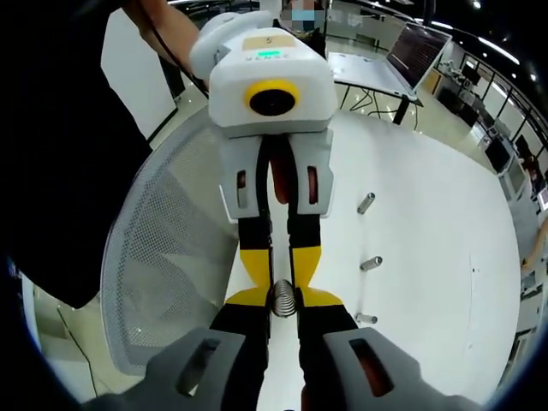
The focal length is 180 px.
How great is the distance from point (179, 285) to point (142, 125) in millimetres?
2146

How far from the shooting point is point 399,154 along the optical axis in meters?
0.410

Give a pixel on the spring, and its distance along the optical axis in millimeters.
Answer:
[282,298], 111 millimeters

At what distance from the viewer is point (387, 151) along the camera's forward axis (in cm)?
41.3

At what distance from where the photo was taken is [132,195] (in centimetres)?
17.5

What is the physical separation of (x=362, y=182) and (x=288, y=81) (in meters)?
0.343

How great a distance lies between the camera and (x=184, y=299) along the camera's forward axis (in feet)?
0.757

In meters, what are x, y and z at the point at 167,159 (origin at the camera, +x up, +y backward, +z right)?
(0.073, -0.219, -0.166)

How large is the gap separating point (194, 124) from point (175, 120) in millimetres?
2191

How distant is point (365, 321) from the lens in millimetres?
203

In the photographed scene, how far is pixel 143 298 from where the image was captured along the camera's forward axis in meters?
0.168

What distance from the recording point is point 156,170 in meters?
0.207

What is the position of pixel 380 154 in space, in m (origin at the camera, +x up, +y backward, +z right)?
(0.144, -0.406, 0.259)

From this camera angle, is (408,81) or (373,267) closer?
(373,267)

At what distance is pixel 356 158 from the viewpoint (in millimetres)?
395

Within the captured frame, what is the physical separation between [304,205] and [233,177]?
0.053 meters

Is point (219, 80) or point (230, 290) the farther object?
point (230, 290)

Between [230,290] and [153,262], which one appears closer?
[153,262]
